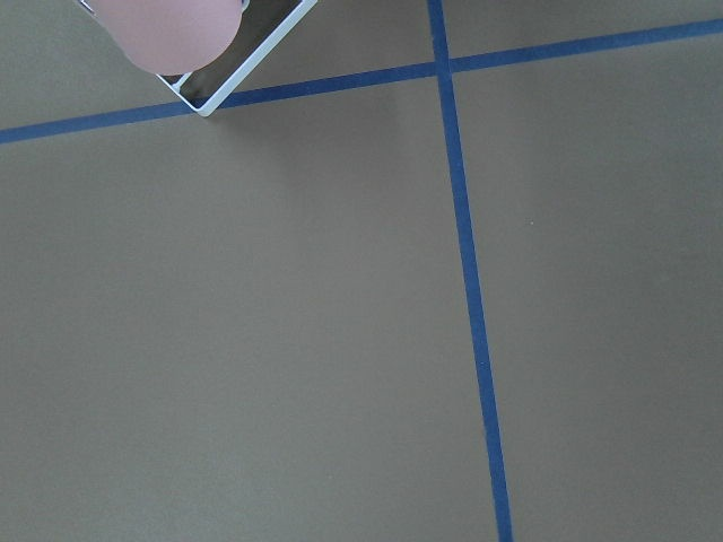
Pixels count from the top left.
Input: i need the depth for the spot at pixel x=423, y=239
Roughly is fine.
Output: The spot at pixel x=423, y=239 sits about 14 inches away.
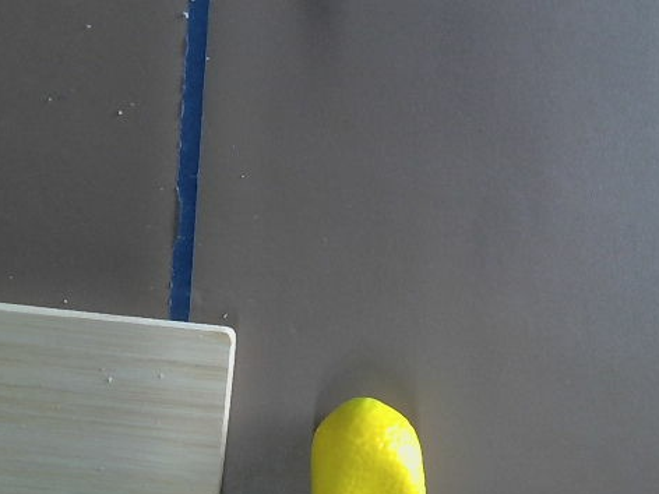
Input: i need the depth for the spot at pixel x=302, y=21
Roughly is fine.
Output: The spot at pixel x=302, y=21 sits about 13 inches away.
